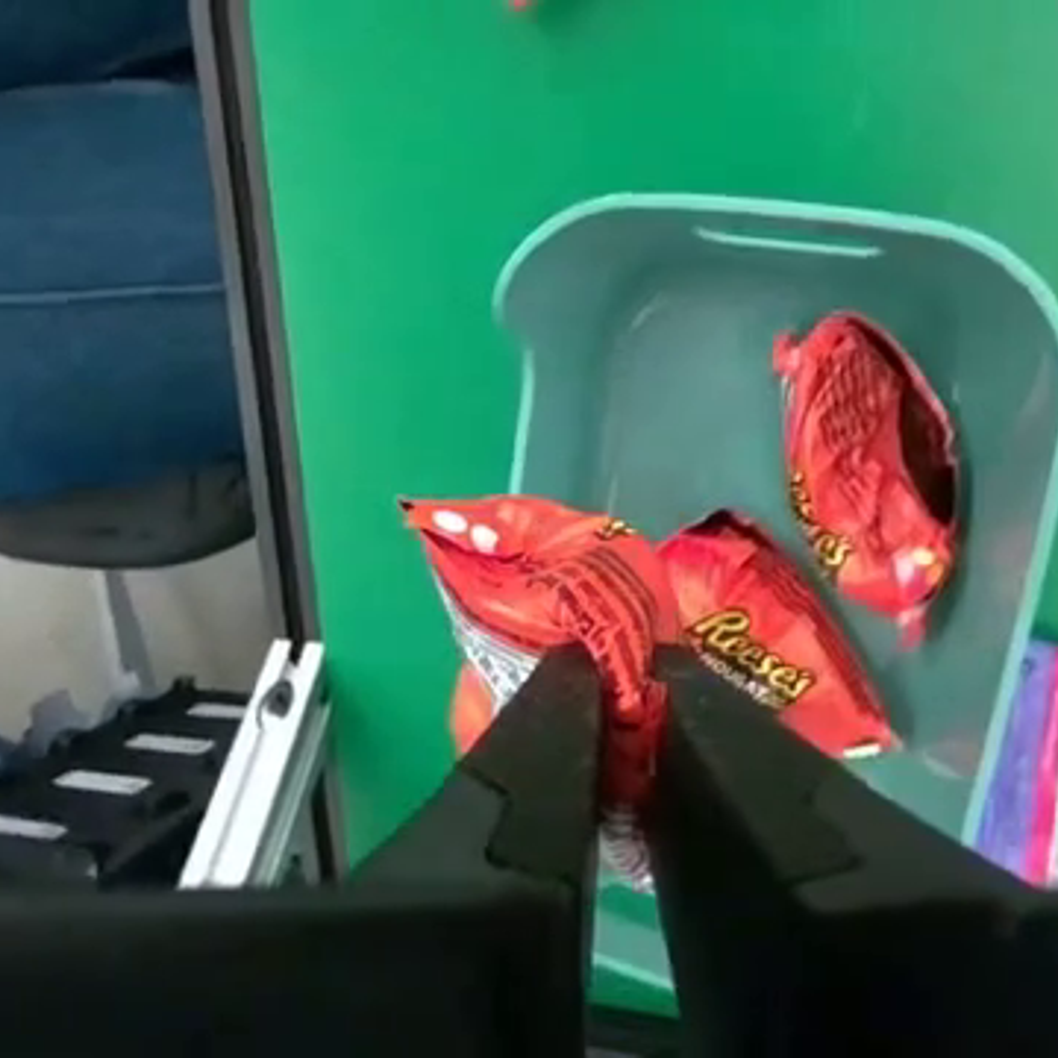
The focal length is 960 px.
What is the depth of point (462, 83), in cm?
23.8
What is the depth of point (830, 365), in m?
0.192
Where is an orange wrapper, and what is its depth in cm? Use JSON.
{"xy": [868, 421], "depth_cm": 19.4}
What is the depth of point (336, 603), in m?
0.283
